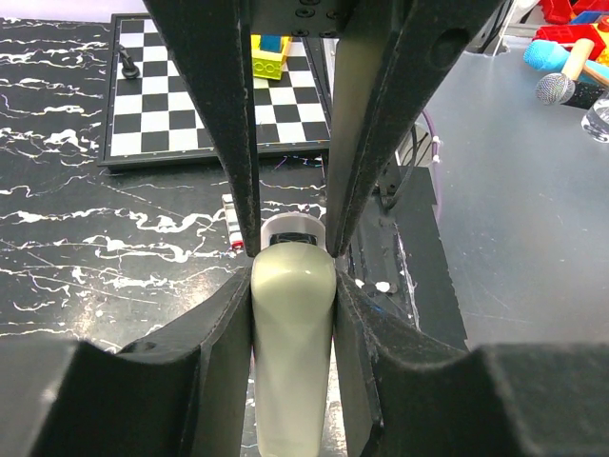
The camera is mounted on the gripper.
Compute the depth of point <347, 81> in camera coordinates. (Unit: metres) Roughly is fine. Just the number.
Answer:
0.11
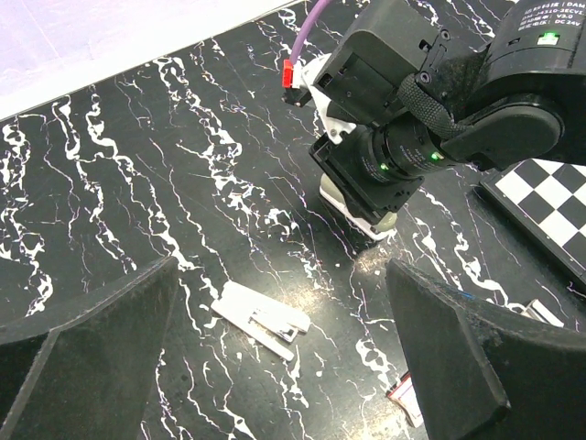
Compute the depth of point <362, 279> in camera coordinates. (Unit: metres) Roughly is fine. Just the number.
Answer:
0.43
